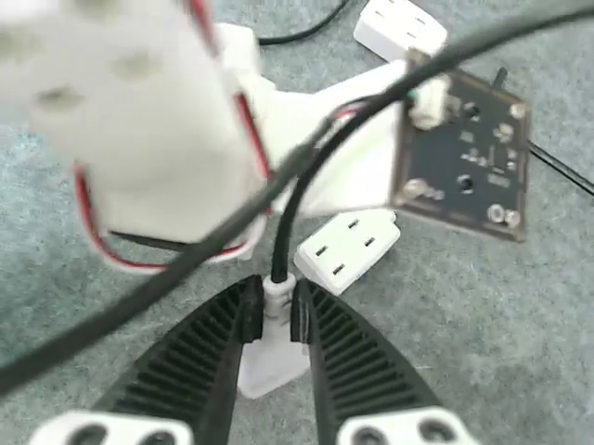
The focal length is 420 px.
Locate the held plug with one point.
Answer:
(269, 367)

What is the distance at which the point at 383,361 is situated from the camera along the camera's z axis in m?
0.093

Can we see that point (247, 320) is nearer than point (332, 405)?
No

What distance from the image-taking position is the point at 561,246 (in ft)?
0.788

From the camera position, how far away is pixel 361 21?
0.249 m

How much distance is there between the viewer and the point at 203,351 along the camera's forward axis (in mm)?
97

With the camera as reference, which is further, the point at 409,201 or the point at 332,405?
the point at 409,201

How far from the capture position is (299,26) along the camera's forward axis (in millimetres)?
263

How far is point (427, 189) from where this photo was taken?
0.111 meters

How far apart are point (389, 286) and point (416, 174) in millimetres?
126

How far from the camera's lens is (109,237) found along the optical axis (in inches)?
8.61

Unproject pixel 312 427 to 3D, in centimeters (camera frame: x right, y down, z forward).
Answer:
(0.9, 10.1, 20.4)

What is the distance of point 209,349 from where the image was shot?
0.096 m

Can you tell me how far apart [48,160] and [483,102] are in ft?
0.699

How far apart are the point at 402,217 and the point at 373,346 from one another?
14.8cm

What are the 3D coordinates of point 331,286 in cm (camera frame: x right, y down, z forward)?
(1.9, 3.3, 20.5)

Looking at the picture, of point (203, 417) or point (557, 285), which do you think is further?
point (557, 285)
